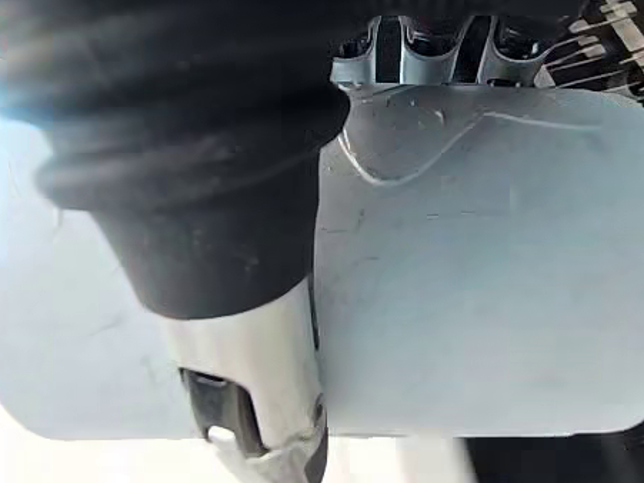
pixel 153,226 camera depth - 7 centimeters
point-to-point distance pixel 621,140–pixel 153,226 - 10 centimeters
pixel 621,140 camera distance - 10 centimeters
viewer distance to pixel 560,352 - 10 centimeters
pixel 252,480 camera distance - 9 centimeters
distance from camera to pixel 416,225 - 9 centimeters
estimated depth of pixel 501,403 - 10 centimeters
